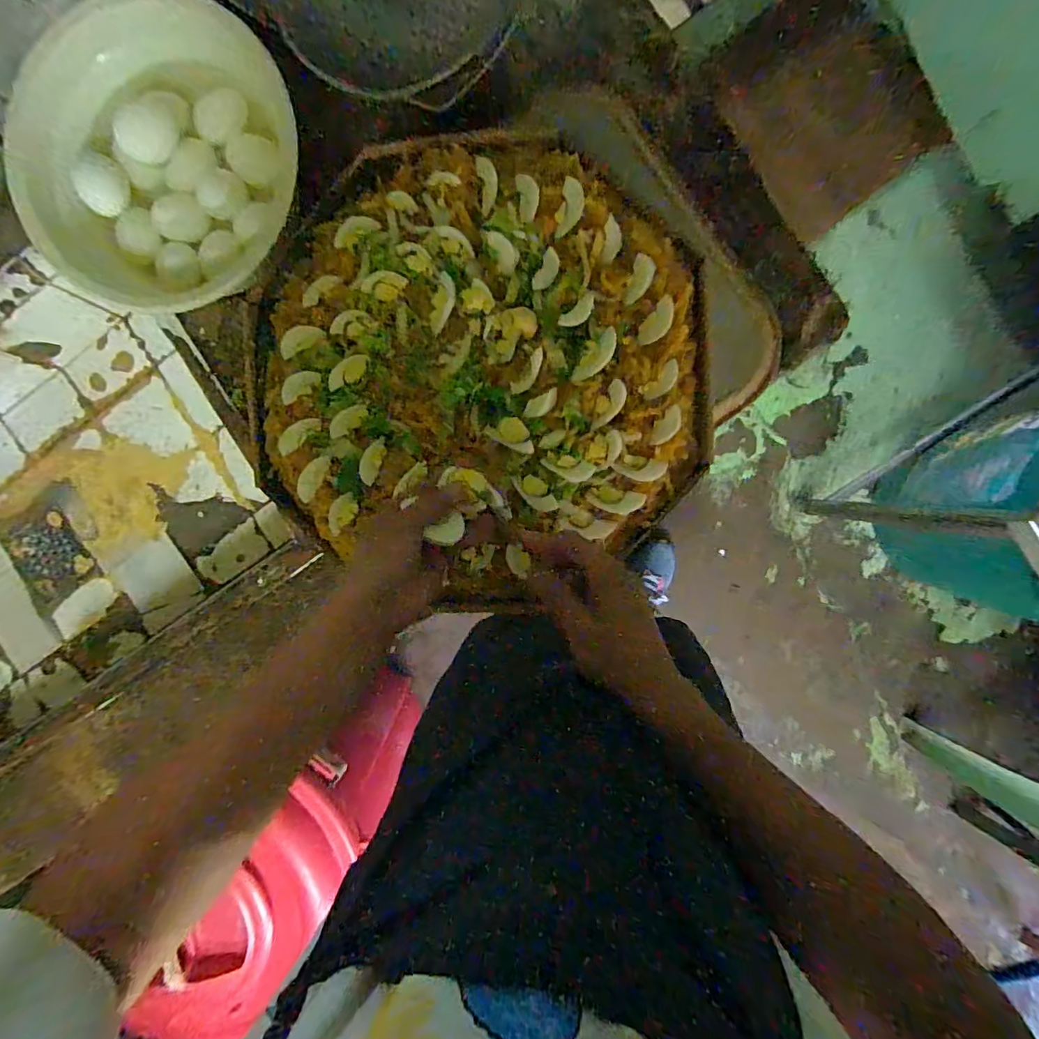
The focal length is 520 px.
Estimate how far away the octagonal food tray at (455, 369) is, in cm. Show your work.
Opposite edges: (253, 343), (704, 343)
Real span ~ 38.8 cm
Apparent span = 704 - 253 = 451 px
Depth = focal length * real span / apparent span = 520 * 38.8 / 451 = 44.7 cm
